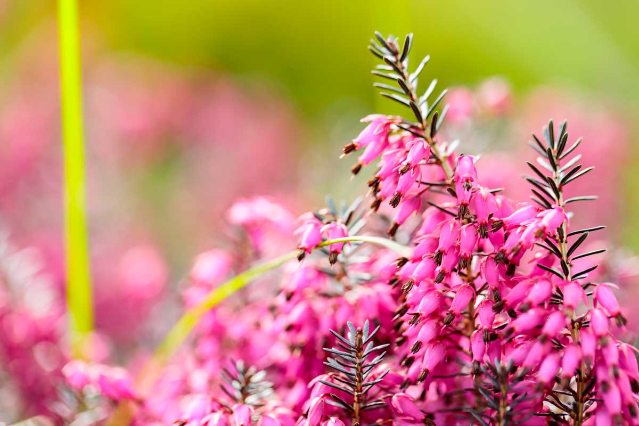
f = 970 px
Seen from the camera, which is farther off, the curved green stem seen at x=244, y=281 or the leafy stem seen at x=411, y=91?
curved green stem
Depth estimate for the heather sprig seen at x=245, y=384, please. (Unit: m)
0.164
